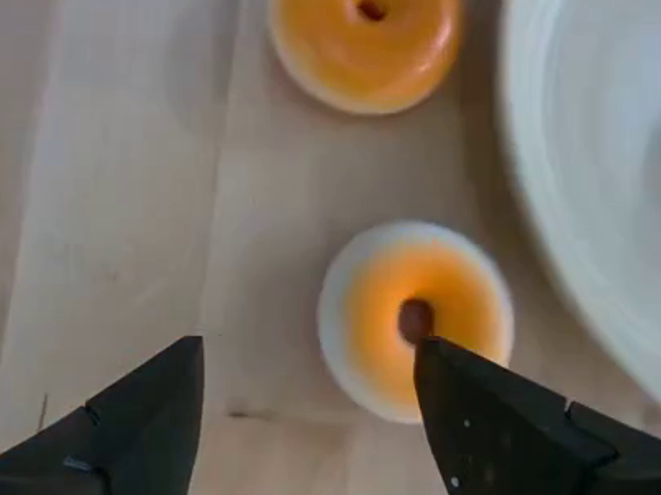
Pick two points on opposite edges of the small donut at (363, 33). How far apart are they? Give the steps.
True size: about 4.7 cm
Edges: (276, 48), (458, 48)
Apparent size = 458 - 276 = 182 px
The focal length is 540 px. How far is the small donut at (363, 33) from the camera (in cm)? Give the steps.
Distance = focal length * true size / apparent size = 540 * 4.7 / 182 = 13.9 cm
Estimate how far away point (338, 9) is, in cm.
13.1
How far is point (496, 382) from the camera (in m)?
0.08
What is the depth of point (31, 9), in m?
0.14
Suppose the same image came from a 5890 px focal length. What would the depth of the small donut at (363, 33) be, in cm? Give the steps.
Distance = focal length * true size / apparent size = 5890 * 4.7 / 182 = 152.1 cm
